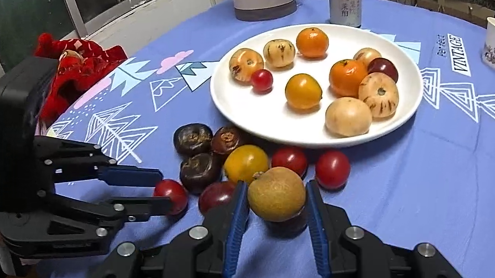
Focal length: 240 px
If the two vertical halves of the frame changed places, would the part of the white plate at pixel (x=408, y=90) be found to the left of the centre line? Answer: yes
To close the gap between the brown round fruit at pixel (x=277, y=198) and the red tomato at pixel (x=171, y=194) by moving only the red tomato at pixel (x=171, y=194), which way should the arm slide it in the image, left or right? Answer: right
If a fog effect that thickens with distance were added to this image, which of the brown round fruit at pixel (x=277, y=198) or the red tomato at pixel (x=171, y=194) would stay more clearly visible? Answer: the brown round fruit
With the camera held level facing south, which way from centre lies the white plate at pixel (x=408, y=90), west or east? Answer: west
